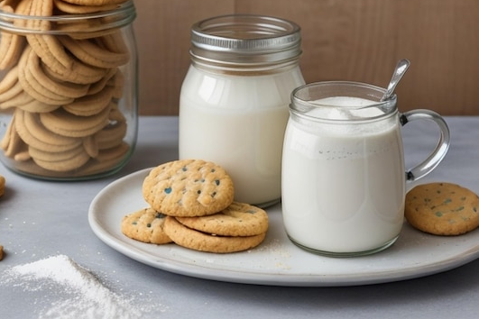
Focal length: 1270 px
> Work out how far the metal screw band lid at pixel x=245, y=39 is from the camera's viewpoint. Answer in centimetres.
87.0 cm from the camera.
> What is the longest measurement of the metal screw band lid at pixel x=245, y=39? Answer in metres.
Roughly 0.075 m at its longest.
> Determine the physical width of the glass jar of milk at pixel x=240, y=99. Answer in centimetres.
Close to 7.5 cm.
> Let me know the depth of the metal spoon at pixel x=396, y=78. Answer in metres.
Its depth is about 0.823 m.
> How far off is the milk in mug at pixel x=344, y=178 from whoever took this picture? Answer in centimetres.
About 79.7 cm from the camera.
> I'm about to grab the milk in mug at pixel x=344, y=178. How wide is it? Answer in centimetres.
Around 7.7 cm, I'd say.
